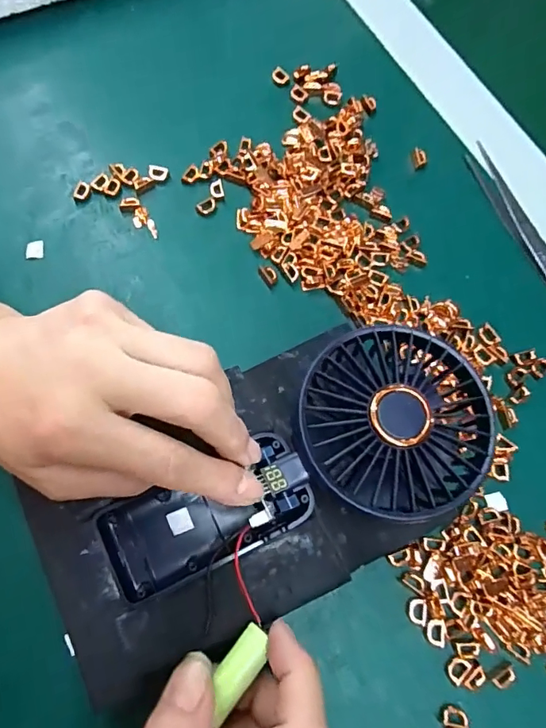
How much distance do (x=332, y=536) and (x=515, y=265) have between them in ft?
0.65

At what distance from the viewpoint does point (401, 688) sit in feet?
0.79

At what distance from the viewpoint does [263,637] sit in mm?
200

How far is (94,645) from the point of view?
0.20 m

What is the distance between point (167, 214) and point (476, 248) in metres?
0.19

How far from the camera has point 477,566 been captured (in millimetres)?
254

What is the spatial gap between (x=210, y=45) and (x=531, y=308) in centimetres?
27.9

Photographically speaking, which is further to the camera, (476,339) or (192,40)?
(192,40)

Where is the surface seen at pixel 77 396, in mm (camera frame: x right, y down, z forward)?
(-71, 12, 165)

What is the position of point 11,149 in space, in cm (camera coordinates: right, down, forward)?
(-17.2, -13.9, 30.1)

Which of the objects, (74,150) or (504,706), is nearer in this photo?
(504,706)

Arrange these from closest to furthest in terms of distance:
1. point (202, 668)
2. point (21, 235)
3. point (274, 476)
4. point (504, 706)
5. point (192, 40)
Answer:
point (202, 668)
point (274, 476)
point (504, 706)
point (21, 235)
point (192, 40)

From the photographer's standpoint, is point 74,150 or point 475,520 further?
point 74,150

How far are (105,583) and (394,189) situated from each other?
11.10 inches

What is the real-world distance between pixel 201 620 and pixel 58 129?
0.31 m

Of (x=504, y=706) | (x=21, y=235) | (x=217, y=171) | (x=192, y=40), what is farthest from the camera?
(x=192, y=40)

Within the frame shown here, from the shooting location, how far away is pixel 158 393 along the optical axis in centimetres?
17.4

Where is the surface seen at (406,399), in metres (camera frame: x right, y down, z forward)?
(0.057, 0.016, 0.223)

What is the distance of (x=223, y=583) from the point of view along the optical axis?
208 mm

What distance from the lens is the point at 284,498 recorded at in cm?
22.0

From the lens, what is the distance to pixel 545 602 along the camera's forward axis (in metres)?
0.25

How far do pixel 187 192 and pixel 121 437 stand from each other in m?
0.19

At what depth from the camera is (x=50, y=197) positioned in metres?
0.29
